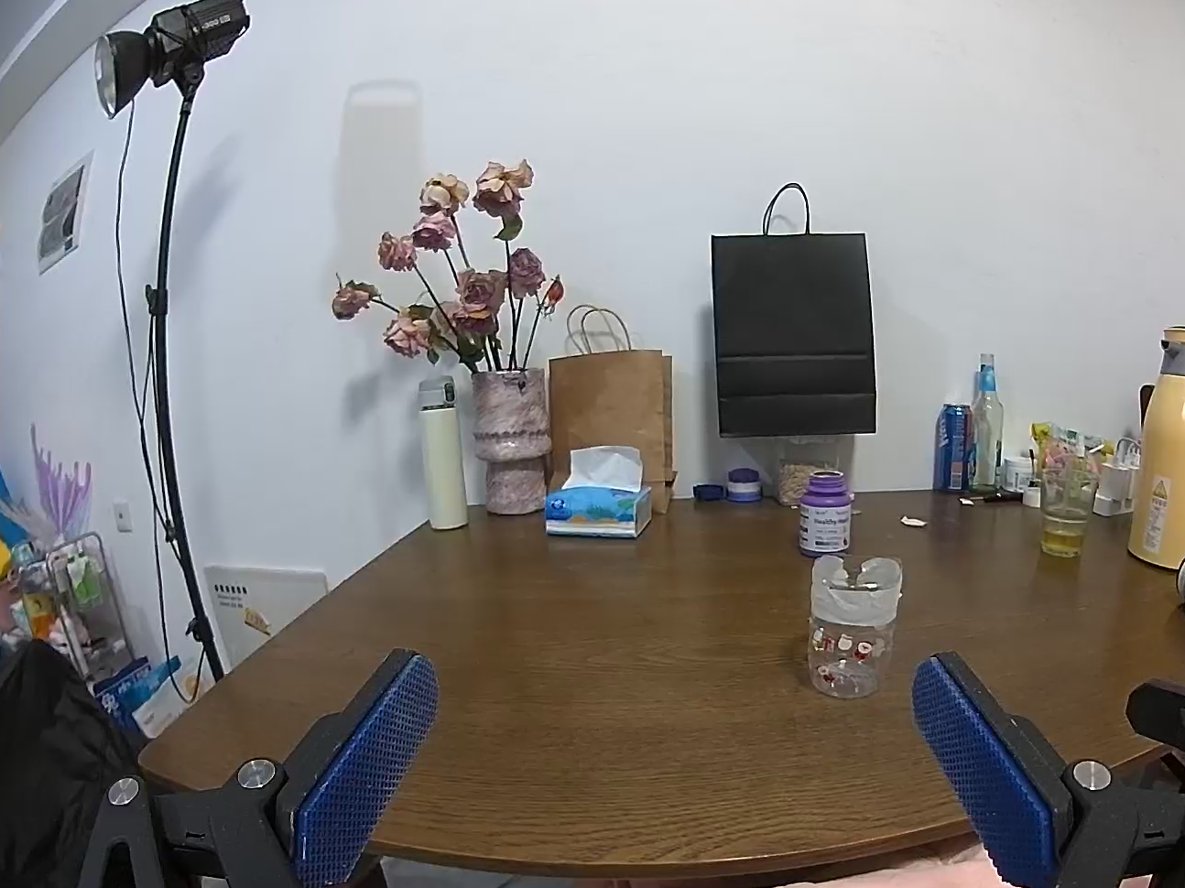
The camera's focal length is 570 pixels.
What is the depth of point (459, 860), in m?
0.230
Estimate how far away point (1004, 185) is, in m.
0.859
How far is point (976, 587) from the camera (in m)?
0.538
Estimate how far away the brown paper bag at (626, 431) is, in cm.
96.9
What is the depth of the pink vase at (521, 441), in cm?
93.0
